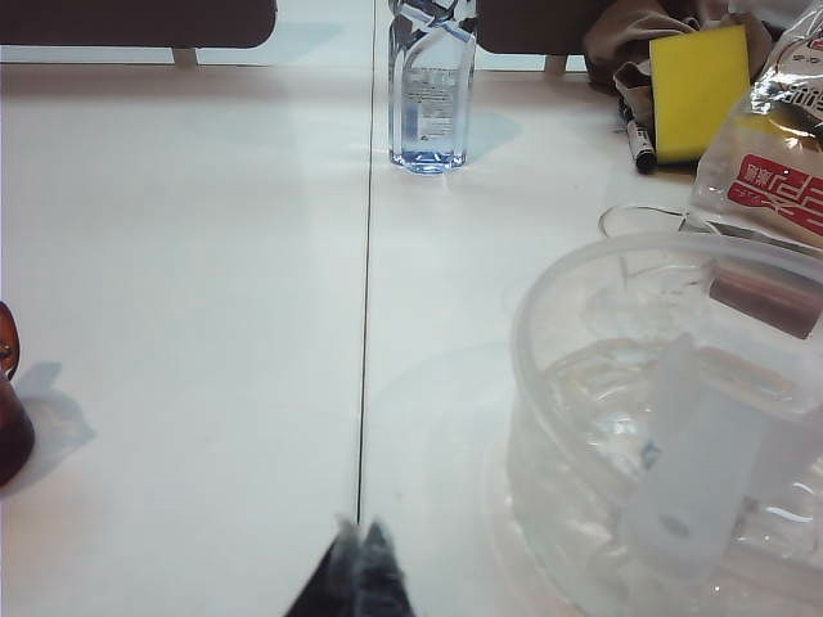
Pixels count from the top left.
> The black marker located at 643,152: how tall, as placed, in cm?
1.6 centimetres
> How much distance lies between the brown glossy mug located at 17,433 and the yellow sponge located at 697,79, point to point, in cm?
48.7 centimetres
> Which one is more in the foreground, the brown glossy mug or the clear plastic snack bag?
the brown glossy mug
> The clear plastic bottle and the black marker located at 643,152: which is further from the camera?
the black marker
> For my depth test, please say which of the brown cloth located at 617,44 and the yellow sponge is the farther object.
the brown cloth
